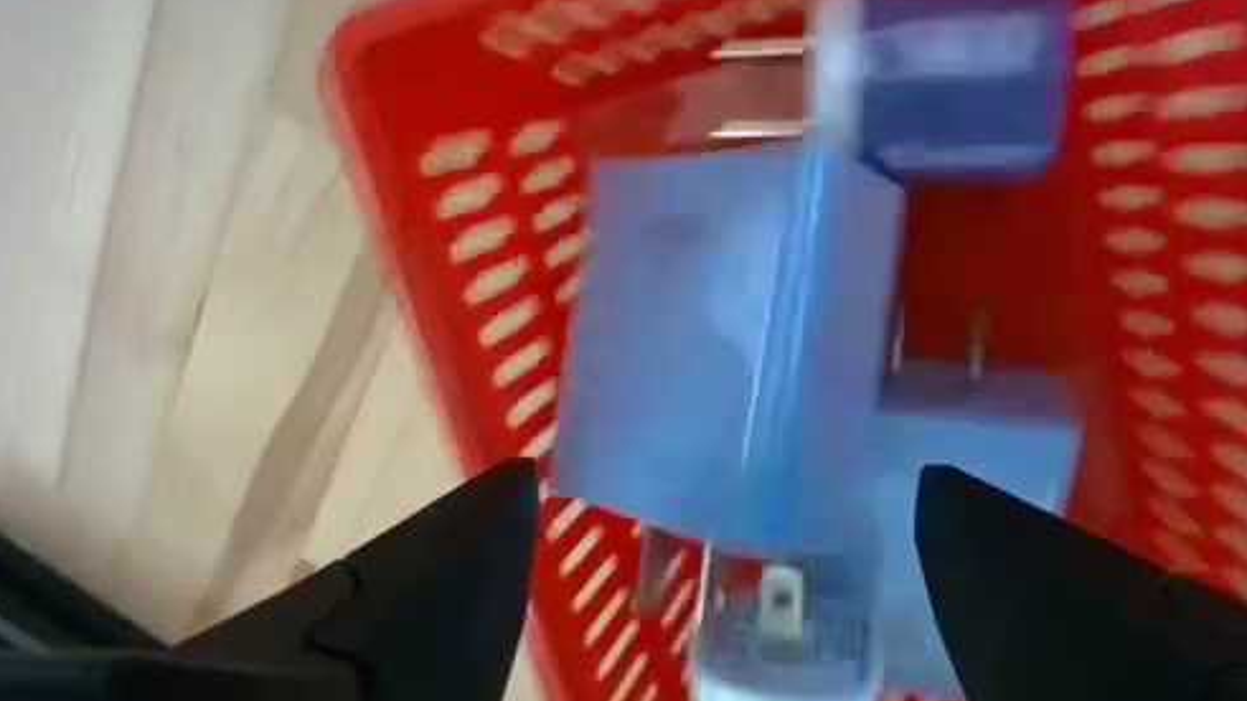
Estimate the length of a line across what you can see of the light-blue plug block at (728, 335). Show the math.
Actual size ≈ 5.1 cm
Opposite edges: (710, 540), (746, 148)
Apparent size = √((746 - 710)² + (540 - 148)²) = 394 px
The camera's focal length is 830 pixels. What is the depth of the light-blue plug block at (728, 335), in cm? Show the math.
Distance from the camera = focal length · actual size / apparent size = 830 · 5.1 / 394 = 10.7 cm
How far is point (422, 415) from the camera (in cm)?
19.4
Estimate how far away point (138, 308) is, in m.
0.207
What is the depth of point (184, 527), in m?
0.225
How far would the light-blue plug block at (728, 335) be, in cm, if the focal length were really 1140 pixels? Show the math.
Distance from the camera = focal length · actual size / apparent size = 1140 · 5.1 / 394 = 14.8 cm
